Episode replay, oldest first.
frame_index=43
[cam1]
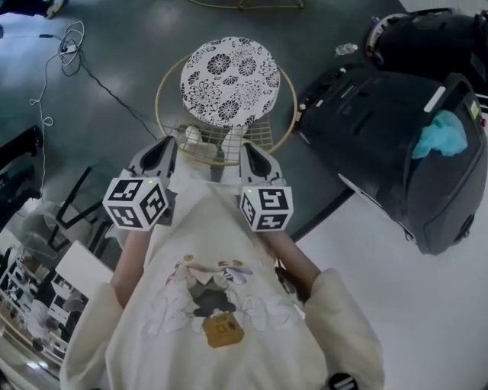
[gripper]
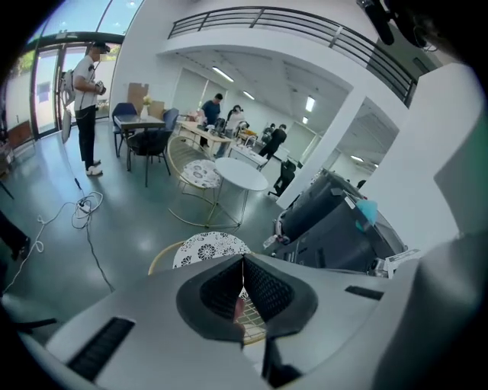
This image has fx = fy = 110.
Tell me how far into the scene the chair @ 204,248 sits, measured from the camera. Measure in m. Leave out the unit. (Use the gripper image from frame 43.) 0.53
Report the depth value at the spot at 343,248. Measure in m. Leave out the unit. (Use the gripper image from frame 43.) 0.41
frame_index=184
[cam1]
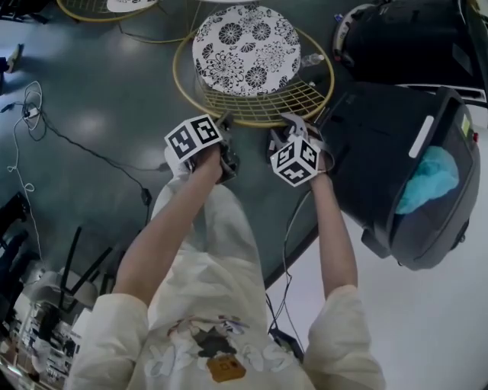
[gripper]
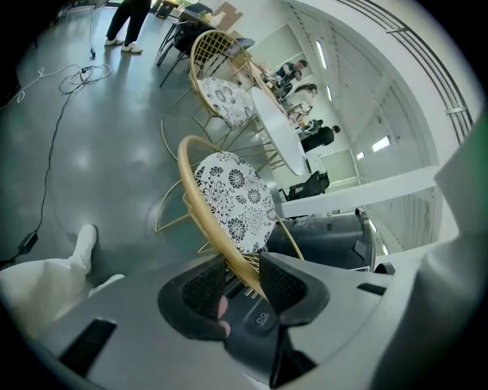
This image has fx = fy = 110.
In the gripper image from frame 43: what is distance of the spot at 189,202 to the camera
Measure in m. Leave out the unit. 1.27
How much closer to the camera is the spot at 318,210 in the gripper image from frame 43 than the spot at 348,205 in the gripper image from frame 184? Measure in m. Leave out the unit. 0.15
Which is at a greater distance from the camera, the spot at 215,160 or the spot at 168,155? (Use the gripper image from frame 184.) spot at 168,155
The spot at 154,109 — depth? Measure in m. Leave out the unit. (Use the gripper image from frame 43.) 2.74
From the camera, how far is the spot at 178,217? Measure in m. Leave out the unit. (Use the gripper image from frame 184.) 0.68
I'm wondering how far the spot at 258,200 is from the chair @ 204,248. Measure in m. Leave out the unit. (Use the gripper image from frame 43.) 1.45
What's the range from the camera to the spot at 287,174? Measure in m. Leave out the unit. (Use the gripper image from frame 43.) 1.97
